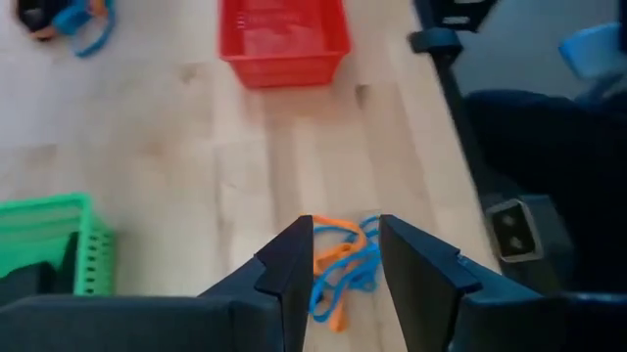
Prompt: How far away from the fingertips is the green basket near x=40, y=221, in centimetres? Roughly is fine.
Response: 23 cm

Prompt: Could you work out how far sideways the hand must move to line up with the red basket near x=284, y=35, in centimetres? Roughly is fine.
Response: Left 5 cm

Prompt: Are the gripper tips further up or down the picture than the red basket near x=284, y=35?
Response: Down

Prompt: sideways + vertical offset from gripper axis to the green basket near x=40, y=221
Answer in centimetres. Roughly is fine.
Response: Left 20 cm and down 5 cm

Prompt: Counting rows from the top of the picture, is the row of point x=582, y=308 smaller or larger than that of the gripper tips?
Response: Larger

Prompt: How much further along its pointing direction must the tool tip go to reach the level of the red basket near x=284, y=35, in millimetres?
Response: 276 mm

